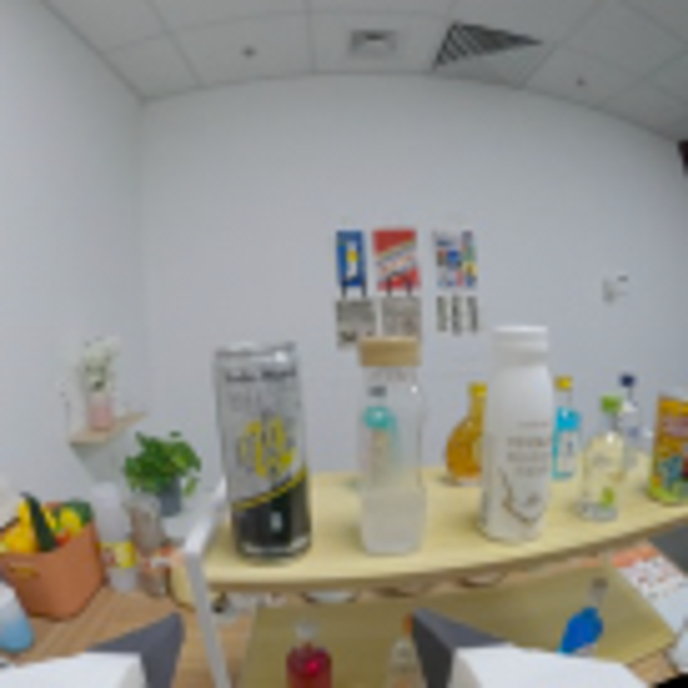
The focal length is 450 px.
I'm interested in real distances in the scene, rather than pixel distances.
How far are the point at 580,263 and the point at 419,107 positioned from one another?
1172 mm

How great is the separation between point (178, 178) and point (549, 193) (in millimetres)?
1940

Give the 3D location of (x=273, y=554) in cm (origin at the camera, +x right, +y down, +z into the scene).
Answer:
(-4.3, 13.6, 25.8)

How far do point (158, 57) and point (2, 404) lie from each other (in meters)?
1.65

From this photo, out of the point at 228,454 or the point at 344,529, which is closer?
the point at 228,454

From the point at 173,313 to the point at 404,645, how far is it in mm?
2009

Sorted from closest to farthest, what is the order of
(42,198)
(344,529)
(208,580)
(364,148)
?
1. (208,580)
2. (344,529)
3. (42,198)
4. (364,148)

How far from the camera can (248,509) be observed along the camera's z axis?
256 millimetres

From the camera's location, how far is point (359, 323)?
2.09 m

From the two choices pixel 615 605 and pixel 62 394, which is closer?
pixel 615 605

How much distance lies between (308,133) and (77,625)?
2173 millimetres

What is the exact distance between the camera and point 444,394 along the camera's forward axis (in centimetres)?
212.8

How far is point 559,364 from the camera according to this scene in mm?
2157

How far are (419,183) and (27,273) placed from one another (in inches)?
68.87

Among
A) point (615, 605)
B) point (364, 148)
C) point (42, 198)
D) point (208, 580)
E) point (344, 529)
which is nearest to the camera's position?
point (208, 580)

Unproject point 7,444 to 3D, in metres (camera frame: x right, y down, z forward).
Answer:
(-0.896, 0.240, 0.902)

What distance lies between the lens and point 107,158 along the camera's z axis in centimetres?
160.2

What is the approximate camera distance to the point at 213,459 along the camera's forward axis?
2097 millimetres

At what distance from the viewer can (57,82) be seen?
43.72 inches

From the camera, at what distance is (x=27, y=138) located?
99.5 centimetres

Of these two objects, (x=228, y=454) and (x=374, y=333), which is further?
(x=374, y=333)

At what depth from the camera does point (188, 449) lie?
56.70 inches

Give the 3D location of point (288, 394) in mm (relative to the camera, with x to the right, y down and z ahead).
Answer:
(-32, 29, 257)
